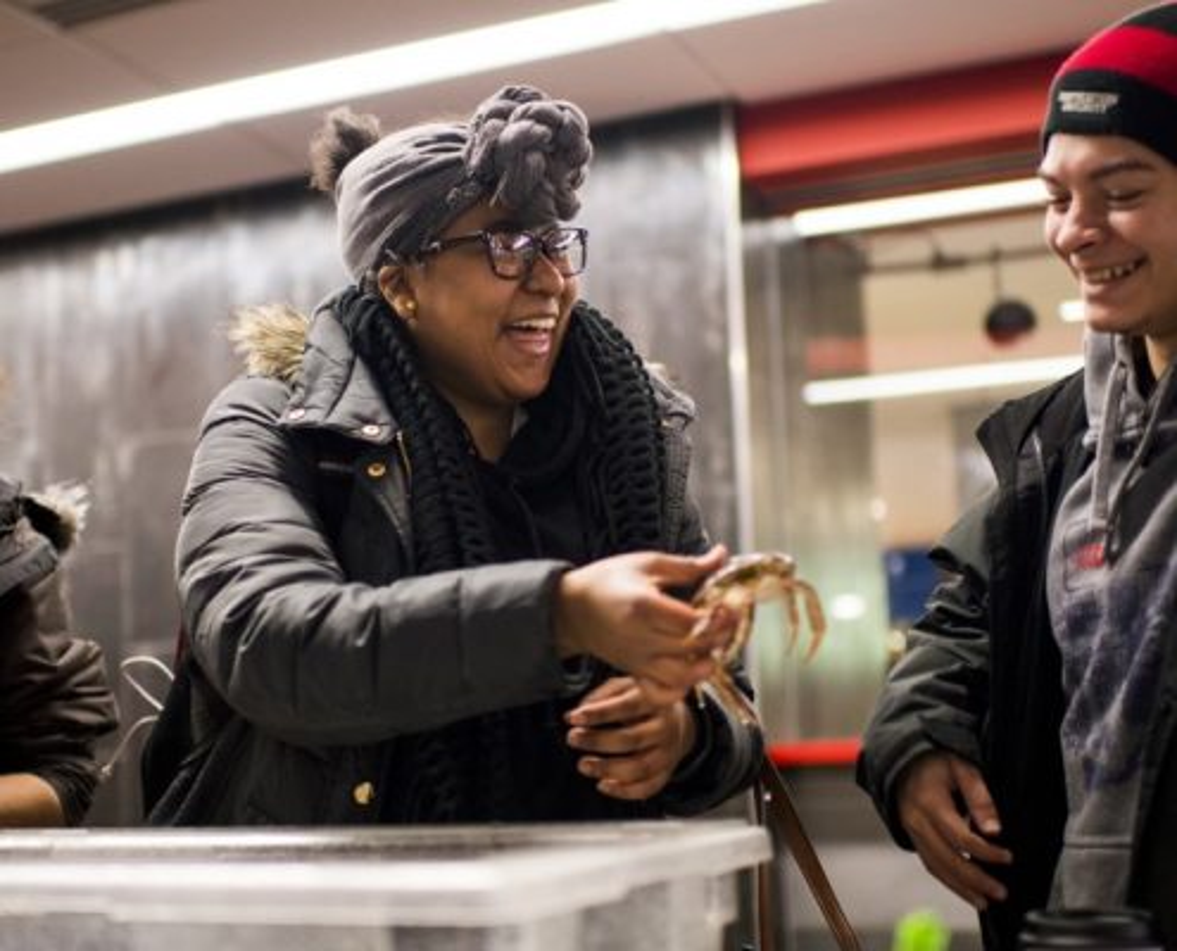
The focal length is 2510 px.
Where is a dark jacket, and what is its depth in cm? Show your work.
Pixel: (362, 602)
Edge pixels: (196, 469), (685, 811)
Span in the image = sqrt((685 - 196)^2 + (811 - 469)^2) = 597 px
True span: about 49.8 cm
Depth = focal length * true span / span in the image = 2510 * 49.8 / 597 = 209.4 cm
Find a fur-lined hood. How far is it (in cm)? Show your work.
Pixel: (343, 374)
Edge pixels: (238, 355), (690, 417)
Span in the image = sqrt((690 - 238)^2 + (417 - 355)^2) = 456 px
True span: about 41.6 cm
Depth = focal length * true span / span in the image = 2510 * 41.6 / 456 = 229.0 cm
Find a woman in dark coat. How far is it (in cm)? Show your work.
Pixel: (445, 517)
Edge pixels: (445, 816), (452, 124)
Span in the image = sqrt((452 - 445)^2 + (816 - 124)^2) = 692 px
True span: about 60.6 cm
Depth = focal length * true span / span in the image = 2510 * 60.6 / 692 = 219.8 cm
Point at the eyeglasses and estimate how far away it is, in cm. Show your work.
Pixel: (524, 250)
Edge pixels: (422, 248), (586, 253)
Span in the image = sqrt((586 - 422)^2 + (253 - 248)^2) = 164 px
True span: about 15.0 cm
Depth = focal length * true span / span in the image = 2510 * 15.0 / 164 = 229.6 cm
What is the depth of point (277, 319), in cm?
235.6
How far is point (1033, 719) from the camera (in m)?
2.17
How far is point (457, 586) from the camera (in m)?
1.93
